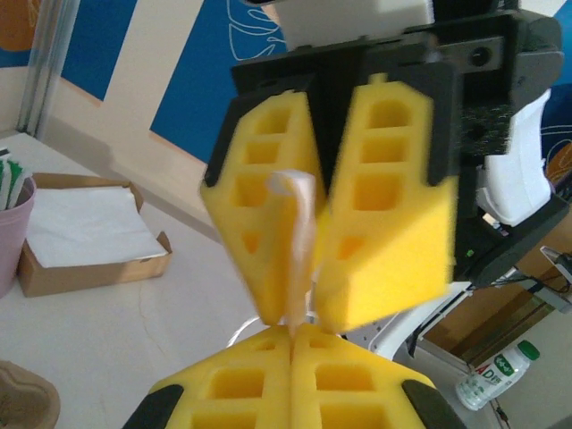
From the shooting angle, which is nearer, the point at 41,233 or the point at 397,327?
the point at 397,327

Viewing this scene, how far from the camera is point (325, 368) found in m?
0.070

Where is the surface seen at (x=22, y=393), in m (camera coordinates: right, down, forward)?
(-0.251, 0.171, 0.332)

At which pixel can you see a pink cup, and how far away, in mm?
(11, 237), 403 mm

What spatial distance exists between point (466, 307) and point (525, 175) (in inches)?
33.89

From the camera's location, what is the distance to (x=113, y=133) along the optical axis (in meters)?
0.775

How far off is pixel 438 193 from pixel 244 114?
0.064m

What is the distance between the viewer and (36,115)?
75.0 centimetres

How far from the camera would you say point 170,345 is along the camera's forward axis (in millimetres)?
530

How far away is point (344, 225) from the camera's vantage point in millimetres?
75

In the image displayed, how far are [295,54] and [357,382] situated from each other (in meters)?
0.102

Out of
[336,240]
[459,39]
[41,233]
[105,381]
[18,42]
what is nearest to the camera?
[336,240]

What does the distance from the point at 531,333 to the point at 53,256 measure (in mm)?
1267

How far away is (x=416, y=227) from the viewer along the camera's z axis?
7.1 centimetres

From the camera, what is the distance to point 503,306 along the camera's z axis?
1.028m

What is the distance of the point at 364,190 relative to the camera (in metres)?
0.082

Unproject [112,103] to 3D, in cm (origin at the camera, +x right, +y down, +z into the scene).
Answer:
(-37.3, -23.7, 74.7)

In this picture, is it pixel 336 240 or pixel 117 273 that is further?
pixel 117 273
